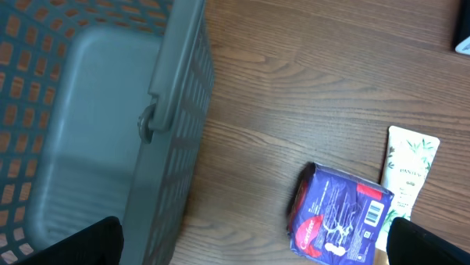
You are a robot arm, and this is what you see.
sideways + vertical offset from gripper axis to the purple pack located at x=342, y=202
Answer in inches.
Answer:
5 inches right, 6 inches down
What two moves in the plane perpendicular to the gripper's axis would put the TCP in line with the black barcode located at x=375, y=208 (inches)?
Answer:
7 inches right, 6 inches down
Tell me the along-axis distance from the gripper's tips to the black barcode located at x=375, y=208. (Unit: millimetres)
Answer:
about 203 millimetres
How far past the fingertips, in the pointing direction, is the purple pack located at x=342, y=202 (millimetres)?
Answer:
about 206 millimetres
